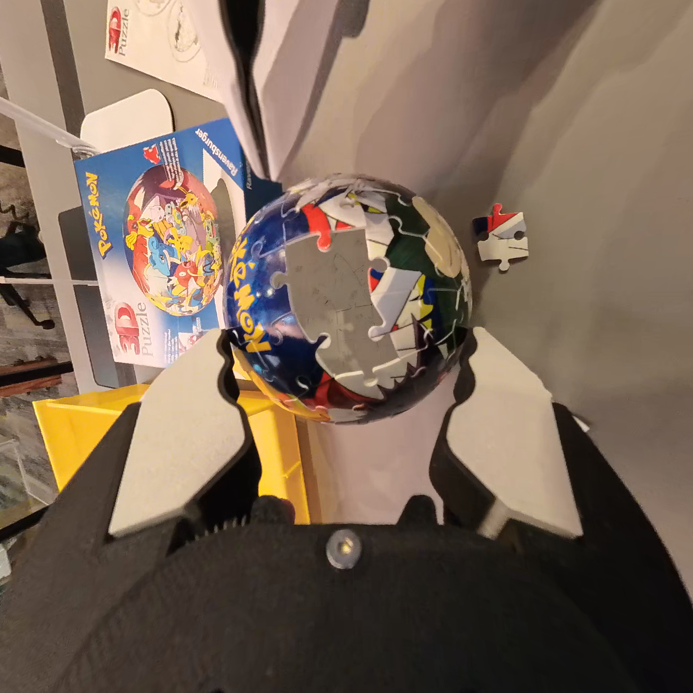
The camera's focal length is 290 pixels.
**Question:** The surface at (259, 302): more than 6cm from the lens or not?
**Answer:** Yes

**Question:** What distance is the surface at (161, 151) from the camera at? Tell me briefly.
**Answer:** 22.6cm or so.

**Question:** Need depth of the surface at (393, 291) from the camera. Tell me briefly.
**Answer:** 10.3cm, roughly.

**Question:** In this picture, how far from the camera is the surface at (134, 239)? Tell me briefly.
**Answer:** 25.8cm.

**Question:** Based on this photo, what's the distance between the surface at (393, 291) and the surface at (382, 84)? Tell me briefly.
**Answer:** ~18.2cm

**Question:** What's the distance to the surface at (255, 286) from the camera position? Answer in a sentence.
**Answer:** I'd estimate 11.0cm.

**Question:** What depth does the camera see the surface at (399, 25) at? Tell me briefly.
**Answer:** Around 18.5cm.

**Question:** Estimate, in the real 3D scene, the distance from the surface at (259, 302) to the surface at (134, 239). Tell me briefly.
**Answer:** roughly 22.9cm

